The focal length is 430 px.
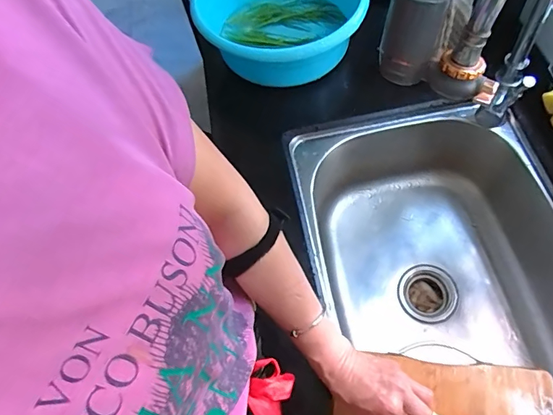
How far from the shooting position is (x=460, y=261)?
0.837 metres

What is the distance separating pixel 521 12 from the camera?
0.756 m

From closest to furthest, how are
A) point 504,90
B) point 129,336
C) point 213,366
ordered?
point 129,336
point 213,366
point 504,90

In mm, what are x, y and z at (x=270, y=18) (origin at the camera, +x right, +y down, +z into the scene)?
(-12, -389, 885)

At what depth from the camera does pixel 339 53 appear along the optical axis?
76.4 centimetres

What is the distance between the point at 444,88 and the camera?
469 millimetres

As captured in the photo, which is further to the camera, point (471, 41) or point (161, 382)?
point (471, 41)

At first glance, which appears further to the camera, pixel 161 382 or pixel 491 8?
pixel 491 8

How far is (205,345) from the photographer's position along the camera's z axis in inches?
11.51

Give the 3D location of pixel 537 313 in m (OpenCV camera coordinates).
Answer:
(0.480, 0.195, 0.768)

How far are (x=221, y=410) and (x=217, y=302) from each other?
104 millimetres

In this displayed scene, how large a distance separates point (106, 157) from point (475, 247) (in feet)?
2.599

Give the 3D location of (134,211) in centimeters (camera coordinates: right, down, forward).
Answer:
(-7.9, 0.2, 25.0)

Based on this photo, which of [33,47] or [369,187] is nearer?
[33,47]

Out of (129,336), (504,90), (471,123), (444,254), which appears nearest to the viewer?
(129,336)

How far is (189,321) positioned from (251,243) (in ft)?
0.532

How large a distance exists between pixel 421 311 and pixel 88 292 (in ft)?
2.419

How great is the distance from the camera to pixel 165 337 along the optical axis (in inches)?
10.26

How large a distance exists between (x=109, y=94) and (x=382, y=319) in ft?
2.221

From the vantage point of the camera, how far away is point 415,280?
851 millimetres

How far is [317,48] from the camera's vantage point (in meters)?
0.703

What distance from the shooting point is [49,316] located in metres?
0.210

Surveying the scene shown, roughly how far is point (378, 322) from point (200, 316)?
23.10 inches
